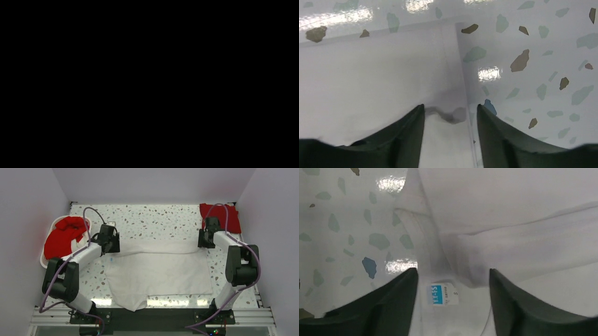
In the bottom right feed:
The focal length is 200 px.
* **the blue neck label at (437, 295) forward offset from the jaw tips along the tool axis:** 12 millimeters
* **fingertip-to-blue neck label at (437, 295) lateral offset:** left: 18 millimeters
